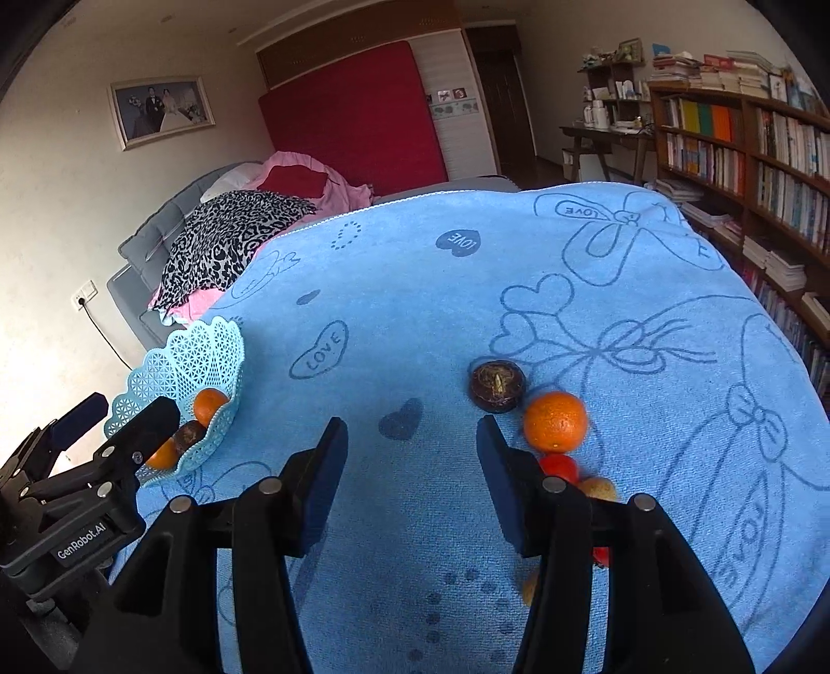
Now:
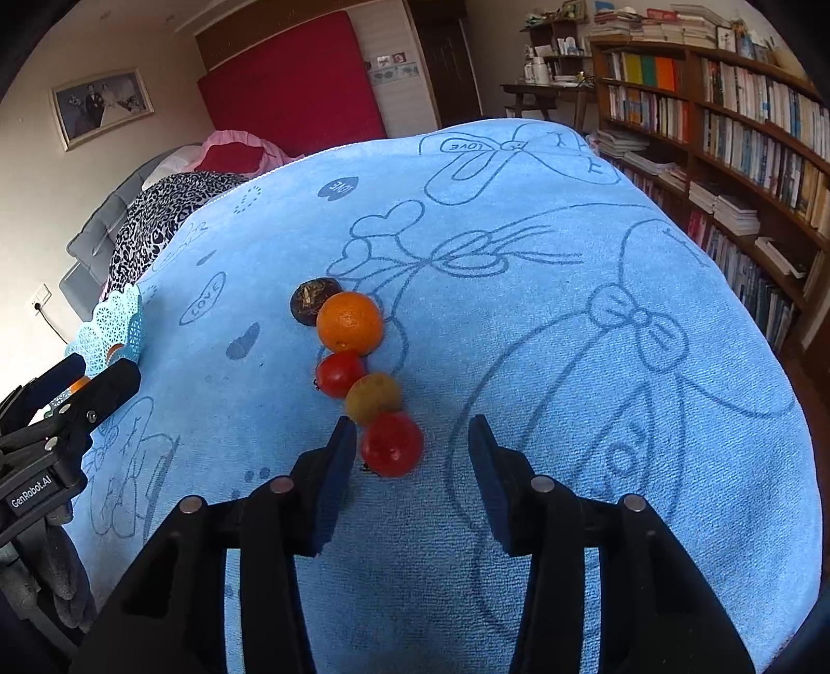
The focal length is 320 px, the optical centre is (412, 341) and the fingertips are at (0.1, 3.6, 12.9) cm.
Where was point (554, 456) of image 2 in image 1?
[714, 533]
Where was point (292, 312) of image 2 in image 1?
[472, 396]
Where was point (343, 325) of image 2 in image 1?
[562, 429]
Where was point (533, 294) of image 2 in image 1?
[689, 394]
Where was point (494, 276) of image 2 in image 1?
[657, 373]
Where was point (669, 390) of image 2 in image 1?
[777, 475]
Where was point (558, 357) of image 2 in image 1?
[713, 454]
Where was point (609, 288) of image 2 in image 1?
[738, 388]
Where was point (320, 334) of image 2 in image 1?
[529, 433]
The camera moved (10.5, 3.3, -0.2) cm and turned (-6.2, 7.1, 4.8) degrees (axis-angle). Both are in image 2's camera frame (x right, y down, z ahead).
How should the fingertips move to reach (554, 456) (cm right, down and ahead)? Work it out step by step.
Same point in image 1: (714, 533)
Lens distortion: too large to triangulate
Estimated depth ≈ 12.5 cm
Right of the camera ≈ 6.3 cm
Down from the camera ≈ 5.1 cm
From the fingertips = (right, down, depth) - fingertips = (6.3, 5.1, 12.5) - (0.1, 3.6, 12.9) = (6.2, 1.5, -0.4) cm
Between the fingers? no
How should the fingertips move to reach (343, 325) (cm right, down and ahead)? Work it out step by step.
Same point in image 1: (562, 429)
Lens distortion: too large to triangulate
Estimated depth ≈ 17.4 cm
Right of the camera = (x - centre x) * depth / focal length = (343 - 412) * 17.4 / 320 = -3.8 cm
Down from the camera = (y - centre y) * depth / focal length = (325 - 341) * 17.4 / 320 = -0.9 cm
From the fingertips = (right, down, depth) - fingertips = (-3.8, -0.9, 17.4) - (0.1, 3.6, 12.9) = (-3.9, -4.5, 4.5) cm
Between the fingers? no
